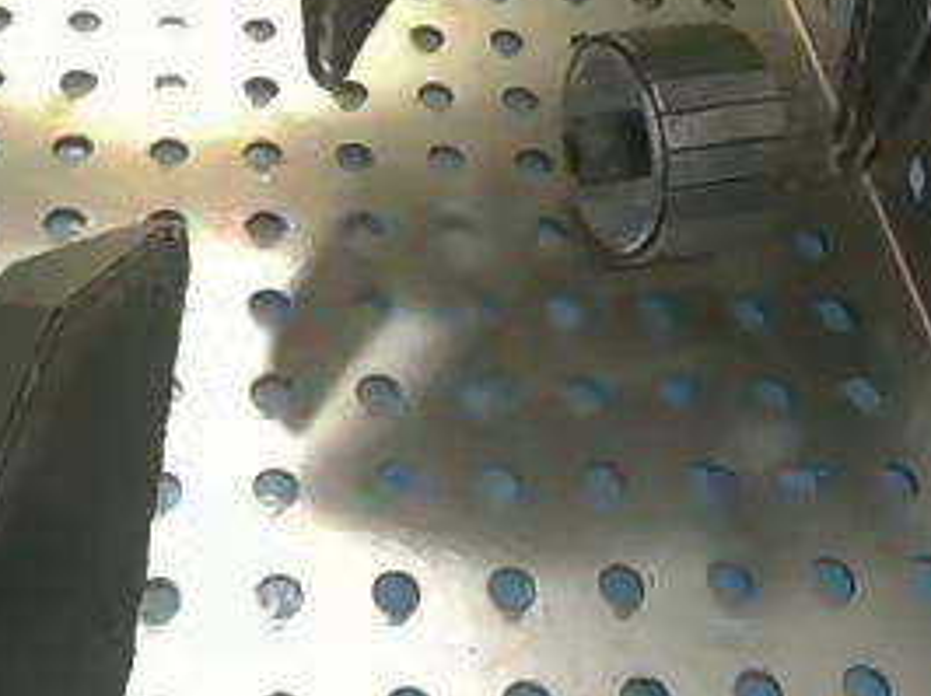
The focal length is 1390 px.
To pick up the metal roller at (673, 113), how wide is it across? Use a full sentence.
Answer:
To fit around the metal roller at (673, 113), the fingers should spread 36mm.
